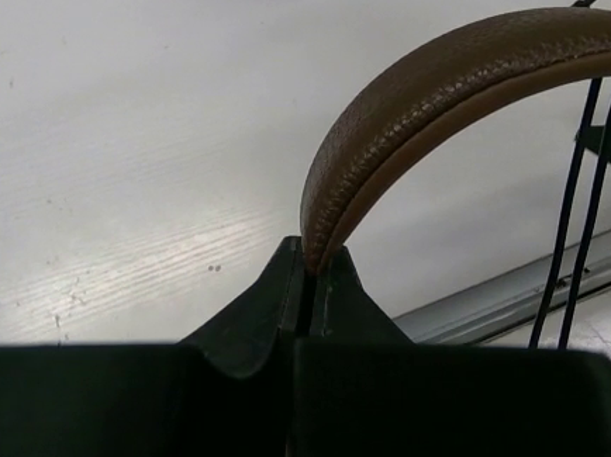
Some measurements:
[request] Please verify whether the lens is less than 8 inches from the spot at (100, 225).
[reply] No
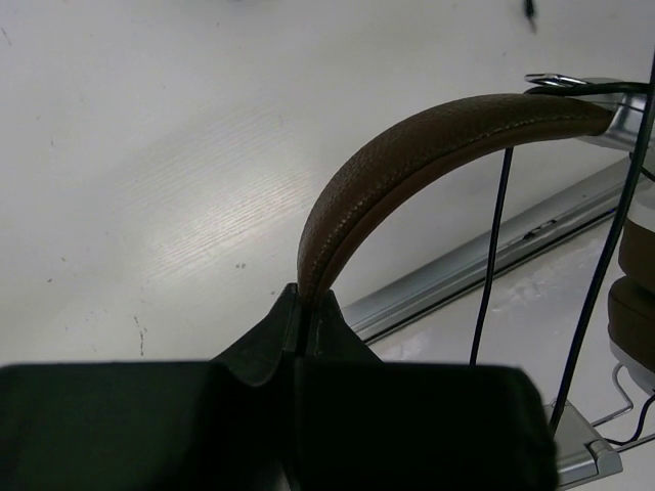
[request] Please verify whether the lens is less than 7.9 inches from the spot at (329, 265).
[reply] Yes
